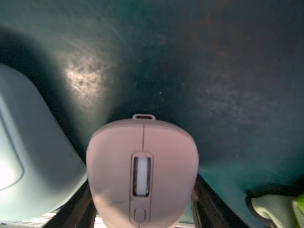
What distance is the surface at x=211, y=162 from the camera at? No need to be exact. Use a full sentence.
In this image, the depth of the surface at x=211, y=162 is roughly 4 in.

Work out how far the surface at x=118, y=161 is from the surface at x=211, y=162. No need to be exact. Use a full sentence.
From the surface at x=118, y=161 to the surface at x=211, y=162 it is 3 in.

How far is the surface at x=194, y=171 from where the picture was taken? No need to be exact. Use a full sentence.
Measured from the camera, the surface at x=194, y=171 is 3 in away.

Report the point-to-point distance between the surface at x=194, y=171 and the surface at x=154, y=157. No need to be exact. Use a full sentence.
A string stretched from the surface at x=194, y=171 to the surface at x=154, y=157 would measure 1 in.

